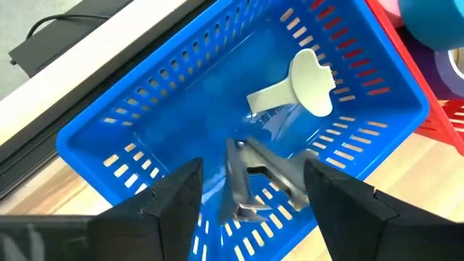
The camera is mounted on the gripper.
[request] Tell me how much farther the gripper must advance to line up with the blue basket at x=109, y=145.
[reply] 1cm
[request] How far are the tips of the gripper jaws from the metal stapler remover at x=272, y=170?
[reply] 1cm
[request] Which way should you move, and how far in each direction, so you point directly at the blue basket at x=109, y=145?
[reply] left 7cm; up 1cm
